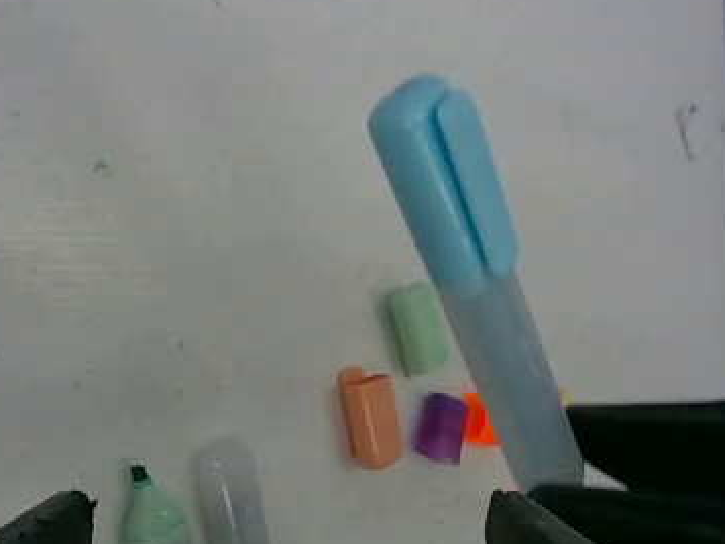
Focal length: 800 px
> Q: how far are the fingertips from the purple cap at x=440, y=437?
24.5 centimeters
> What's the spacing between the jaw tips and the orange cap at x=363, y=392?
19.8 centimeters
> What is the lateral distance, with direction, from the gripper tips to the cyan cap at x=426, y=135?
2.5 centimeters right
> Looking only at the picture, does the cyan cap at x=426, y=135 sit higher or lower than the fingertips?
higher
